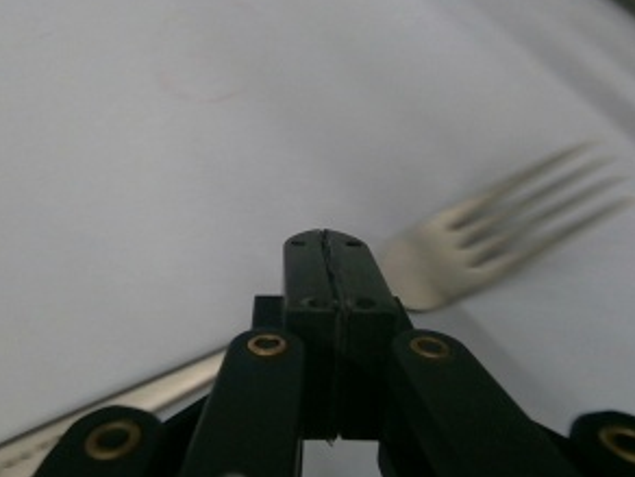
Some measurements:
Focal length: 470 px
Input: Which is the far one, the spot at (279, 310) or the fork seen at (509, 225)?
Output: Of the two, the spot at (279, 310) and the fork seen at (509, 225), the farther is the fork seen at (509, 225).
Input: At what distance from the camera does the spot at (446, 199) appear? Measure in cm.
Output: The range from the camera to the spot at (446, 199) is 14.0 centimeters.
Input: The spot at (488, 35): how much farther than the spot at (516, 332)? Measure in cm.
Output: The spot at (488, 35) is more remote from the camera than the spot at (516, 332) by 2.2 centimeters.
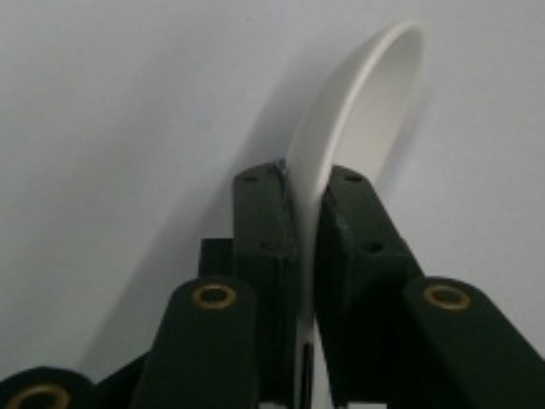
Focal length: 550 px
Input: Which is the far one, the spot at (317, 262) or the spot at (111, 31)?
Output: Of the two, the spot at (317, 262) and the spot at (111, 31), the farther is the spot at (111, 31).
Input: At what distance from the camera does the spot at (146, 51) appear? Measure in cm.
Output: The range from the camera to the spot at (146, 51) is 13.6 centimeters.
Input: The spot at (151, 314): how much farther than the spot at (390, 380)? Measure in cm.
Output: The spot at (151, 314) is more remote from the camera than the spot at (390, 380) by 4.1 centimeters.
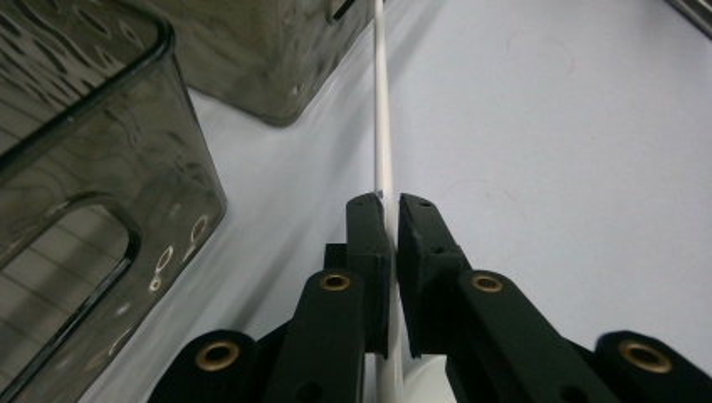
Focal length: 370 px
Input: Which is the far one, the spot at (246, 32) or the spot at (603, 209)?
Output: Of the two, the spot at (246, 32) and the spot at (603, 209), the farther is the spot at (603, 209).
Input: At what distance from the camera does the stick seen at (383, 126) appear? Measure in cm.
Output: The range from the camera to the stick seen at (383, 126) is 15.8 centimeters.
Input: The spot at (368, 170): how much farther than the bin seen at (252, 59)? Measure in cm.
Output: The spot at (368, 170) is more remote from the camera than the bin seen at (252, 59) by 2.6 centimeters.
